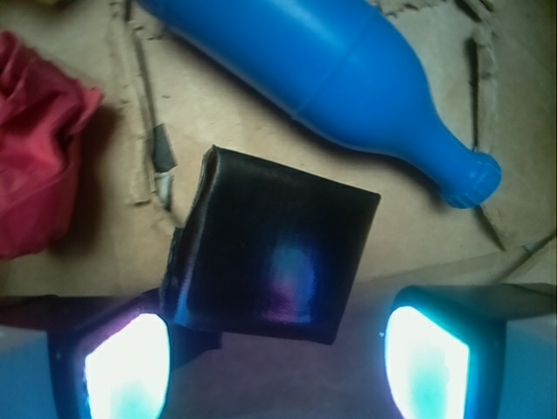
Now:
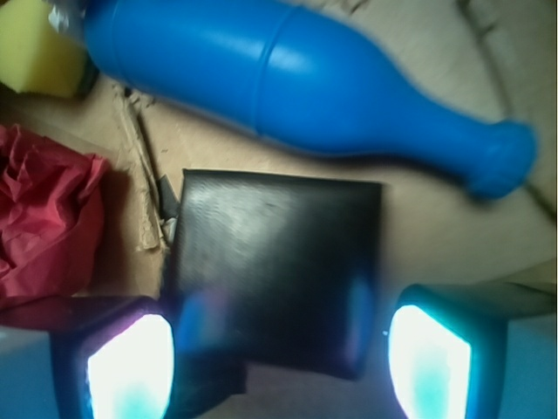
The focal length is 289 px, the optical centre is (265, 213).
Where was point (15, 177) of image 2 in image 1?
[6, 96]
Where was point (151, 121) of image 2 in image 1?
[153, 58]
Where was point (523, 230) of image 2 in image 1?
[464, 233]
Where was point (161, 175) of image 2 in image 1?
[158, 122]
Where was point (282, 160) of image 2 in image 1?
[291, 137]
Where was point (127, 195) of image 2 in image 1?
[112, 136]
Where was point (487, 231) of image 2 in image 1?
[440, 230]
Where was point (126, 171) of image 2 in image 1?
[118, 110]
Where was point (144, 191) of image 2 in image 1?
[142, 138]
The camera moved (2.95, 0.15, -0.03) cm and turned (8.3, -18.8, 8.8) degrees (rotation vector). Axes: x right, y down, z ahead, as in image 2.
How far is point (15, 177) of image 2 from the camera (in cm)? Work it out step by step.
In image 1: (6, 96)
Lens distortion: too large to triangulate
Depth ≈ 7.0 cm
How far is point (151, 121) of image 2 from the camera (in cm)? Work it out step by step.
In image 1: (153, 58)
Lens distortion: too large to triangulate
Depth ≈ 9.9 cm
